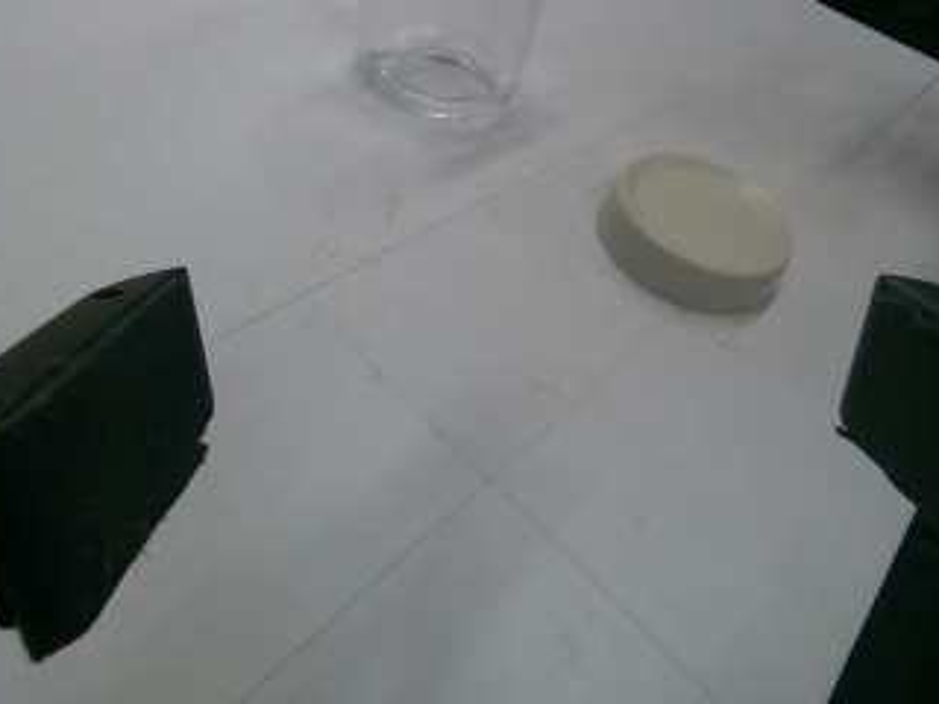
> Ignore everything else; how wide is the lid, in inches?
approximately 3.1 inches
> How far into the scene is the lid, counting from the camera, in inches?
approximately 10.4 inches
